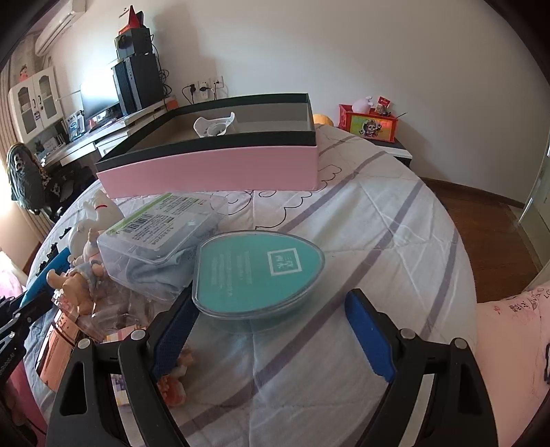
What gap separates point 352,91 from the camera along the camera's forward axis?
1021mm

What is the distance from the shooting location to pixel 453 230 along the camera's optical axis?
0.476ft

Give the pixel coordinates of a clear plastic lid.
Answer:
(258, 272)

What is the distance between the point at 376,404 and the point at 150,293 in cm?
14.0

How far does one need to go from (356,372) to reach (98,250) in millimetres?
186

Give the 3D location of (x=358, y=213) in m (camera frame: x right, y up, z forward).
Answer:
(0.073, 0.019, 0.167)

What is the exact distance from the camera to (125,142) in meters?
0.247

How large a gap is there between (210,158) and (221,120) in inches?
3.58

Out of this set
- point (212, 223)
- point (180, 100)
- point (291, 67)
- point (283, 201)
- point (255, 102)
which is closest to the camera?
point (212, 223)

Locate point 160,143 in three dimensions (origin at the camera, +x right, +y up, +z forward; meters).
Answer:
(-0.206, 0.171, 0.328)

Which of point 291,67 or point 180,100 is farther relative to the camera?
point 180,100

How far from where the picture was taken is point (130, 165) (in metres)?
0.194

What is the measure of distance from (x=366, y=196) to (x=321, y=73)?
4.080 ft

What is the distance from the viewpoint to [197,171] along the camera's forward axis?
0.195m

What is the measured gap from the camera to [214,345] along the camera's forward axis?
4.10 inches

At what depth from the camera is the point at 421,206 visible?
0.548 feet

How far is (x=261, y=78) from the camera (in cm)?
103.5
